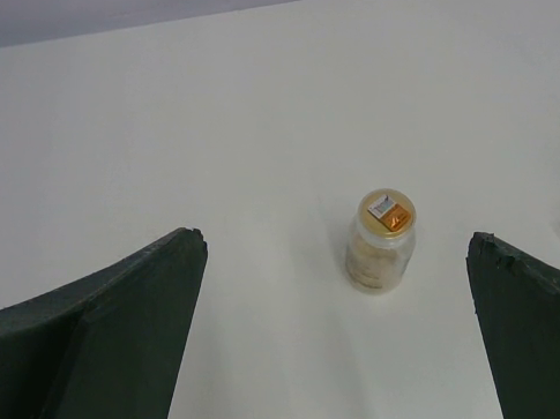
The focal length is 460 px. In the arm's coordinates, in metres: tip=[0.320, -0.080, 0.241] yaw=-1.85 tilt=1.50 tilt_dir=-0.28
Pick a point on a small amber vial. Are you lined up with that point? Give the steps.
Small amber vial: at (381, 246)
Spot straight below the gripper: (332, 390)
Offset right in the image ≈ 0.032 m
Offset up in the image ≈ 0.074 m
Image right, in the arm's axes = (cos(yaw), sin(yaw)) = (cos(-1.85), sin(-1.85)) = (-0.276, -0.961)
Image up, in the arm's axes = (-sin(yaw), cos(yaw)) = (0.961, -0.276)
Move = offset right * image right + offset up * image up = 0.032 * (-0.276, -0.961) + 0.074 * (0.961, -0.276) = (0.062, -0.051) m
Target = tip + move = (0.320, -0.080) + (0.062, -0.051) = (0.382, -0.131) m
Distance to move = sqrt(0.062^2 + (-0.051)^2) = 0.080 m
Lined up (within 0.02 m)? 0.080 >= 0.02, so no
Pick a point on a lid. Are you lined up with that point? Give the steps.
Lid: at (386, 214)
Spot straight below the gripper: (332, 390)
Offset right in the image ≈ 0.035 m
Offset up in the image ≈ 0.090 m
Image right, in the arm's axes = (cos(yaw), sin(yaw)) = (cos(-1.85), sin(-1.85)) = (-0.276, -0.961)
Image up, in the arm's axes = (-sin(yaw), cos(yaw)) = (0.961, -0.276)
Move = offset right * image right + offset up * image up = 0.035 * (-0.276, -0.961) + 0.090 * (0.961, -0.276) = (0.077, -0.058) m
Target = tip + move = (0.320, -0.080) + (0.077, -0.058) = (0.397, -0.138) m
Distance to move = sqrt(0.077^2 + (-0.058)^2) = 0.096 m
Lined up (within 0.02 m)? 0.096 >= 0.02, so no
